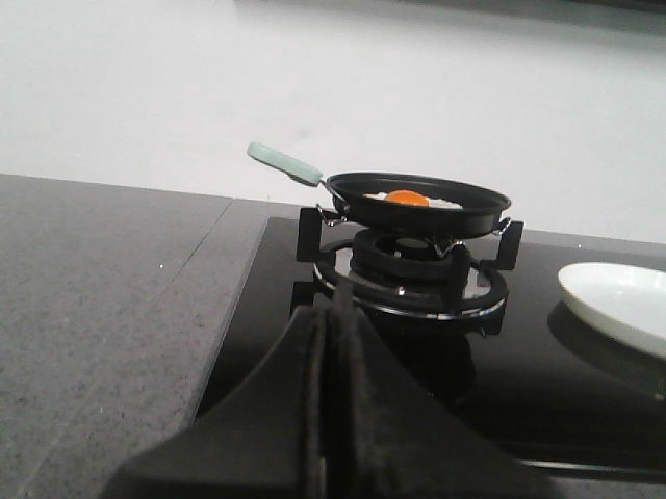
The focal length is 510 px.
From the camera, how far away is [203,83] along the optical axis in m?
0.696

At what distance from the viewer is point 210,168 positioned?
28.88 inches

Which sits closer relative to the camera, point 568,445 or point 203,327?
point 568,445

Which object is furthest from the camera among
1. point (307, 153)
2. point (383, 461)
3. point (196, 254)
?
point (307, 153)

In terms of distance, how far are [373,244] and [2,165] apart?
57.6 centimetres

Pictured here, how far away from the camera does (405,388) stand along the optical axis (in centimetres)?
8.4

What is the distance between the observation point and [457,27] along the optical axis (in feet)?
2.238

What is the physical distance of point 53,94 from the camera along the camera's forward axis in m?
0.692

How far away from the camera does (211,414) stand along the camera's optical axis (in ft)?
0.239

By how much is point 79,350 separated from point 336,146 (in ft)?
1.579

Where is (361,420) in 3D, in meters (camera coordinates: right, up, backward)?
(0.004, -0.028, -0.074)

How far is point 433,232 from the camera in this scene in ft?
1.304

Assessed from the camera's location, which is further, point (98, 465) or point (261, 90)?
point (261, 90)

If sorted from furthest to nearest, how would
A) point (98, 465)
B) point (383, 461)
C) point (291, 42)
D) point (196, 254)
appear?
point (291, 42) > point (196, 254) > point (98, 465) > point (383, 461)

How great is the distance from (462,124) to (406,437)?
697 mm

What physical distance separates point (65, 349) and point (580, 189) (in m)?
0.697

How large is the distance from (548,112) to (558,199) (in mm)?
128

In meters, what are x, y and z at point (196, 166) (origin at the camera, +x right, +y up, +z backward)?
(-0.197, 0.085, -0.731)

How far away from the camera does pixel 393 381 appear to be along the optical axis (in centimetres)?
8.6

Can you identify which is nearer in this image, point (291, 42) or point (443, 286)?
point (443, 286)

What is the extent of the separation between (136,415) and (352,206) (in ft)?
0.734

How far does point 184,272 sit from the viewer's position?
17.80 inches

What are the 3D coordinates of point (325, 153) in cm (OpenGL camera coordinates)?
(-1.2, 10.5, -73.1)
